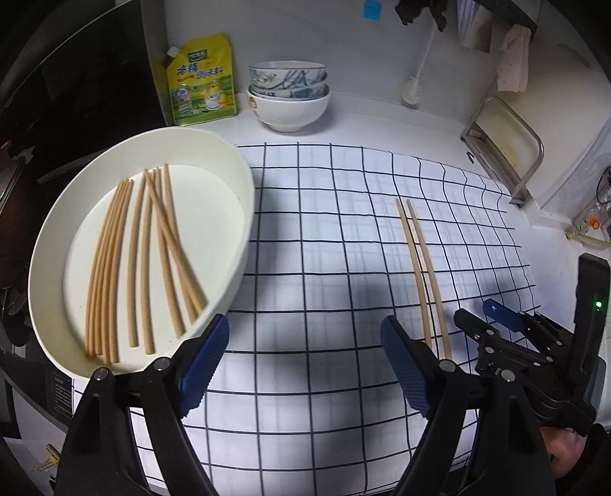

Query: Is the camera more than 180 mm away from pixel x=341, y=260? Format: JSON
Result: {"estimate": true}
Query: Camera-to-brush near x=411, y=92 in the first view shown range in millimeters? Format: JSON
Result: {"estimate_mm": 355}
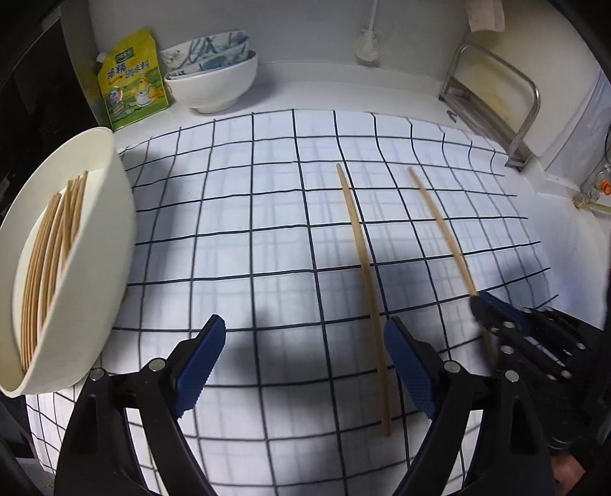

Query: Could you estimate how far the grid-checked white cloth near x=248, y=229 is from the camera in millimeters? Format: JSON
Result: {"estimate_mm": 185}
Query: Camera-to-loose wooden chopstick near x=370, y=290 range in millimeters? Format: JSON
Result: {"estimate_mm": 164}
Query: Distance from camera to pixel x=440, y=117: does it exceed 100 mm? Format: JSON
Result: {"estimate": true}
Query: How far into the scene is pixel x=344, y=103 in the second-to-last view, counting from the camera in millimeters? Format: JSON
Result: {"estimate_mm": 397}
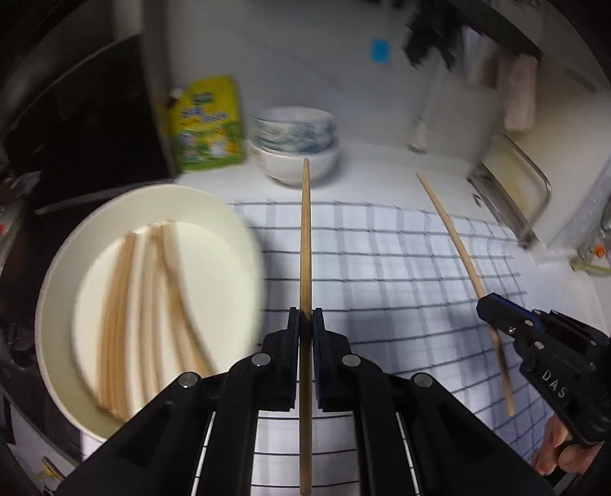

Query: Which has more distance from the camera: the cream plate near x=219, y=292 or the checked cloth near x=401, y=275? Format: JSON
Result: {"estimate": "checked cloth"}
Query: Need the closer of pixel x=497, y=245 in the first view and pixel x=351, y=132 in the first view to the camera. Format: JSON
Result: {"estimate": "pixel x=497, y=245 in the first view"}
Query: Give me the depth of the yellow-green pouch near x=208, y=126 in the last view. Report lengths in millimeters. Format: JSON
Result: {"estimate_mm": 348}
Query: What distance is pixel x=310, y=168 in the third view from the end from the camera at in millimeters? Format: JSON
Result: {"estimate_mm": 308}
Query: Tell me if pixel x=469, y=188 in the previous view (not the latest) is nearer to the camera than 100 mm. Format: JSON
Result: {"estimate": false}
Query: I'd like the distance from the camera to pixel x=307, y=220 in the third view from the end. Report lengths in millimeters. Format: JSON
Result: {"estimate_mm": 270}
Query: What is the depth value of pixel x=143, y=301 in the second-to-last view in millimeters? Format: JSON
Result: {"estimate_mm": 152}
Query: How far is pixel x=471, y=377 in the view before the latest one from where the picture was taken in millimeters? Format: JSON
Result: {"estimate_mm": 59}
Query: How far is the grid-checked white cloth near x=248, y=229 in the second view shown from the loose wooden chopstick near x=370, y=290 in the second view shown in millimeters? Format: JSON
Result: {"estimate_mm": 106}
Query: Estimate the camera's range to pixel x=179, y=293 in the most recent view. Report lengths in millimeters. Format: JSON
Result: {"estimate_mm": 224}
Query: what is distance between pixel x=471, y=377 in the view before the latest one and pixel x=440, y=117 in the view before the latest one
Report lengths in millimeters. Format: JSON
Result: {"estimate_mm": 429}
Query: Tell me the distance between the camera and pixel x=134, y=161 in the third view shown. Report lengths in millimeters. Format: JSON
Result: {"estimate_mm": 320}
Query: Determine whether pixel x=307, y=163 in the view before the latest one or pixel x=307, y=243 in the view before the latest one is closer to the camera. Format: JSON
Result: {"estimate": "pixel x=307, y=243 in the view before the latest one"}
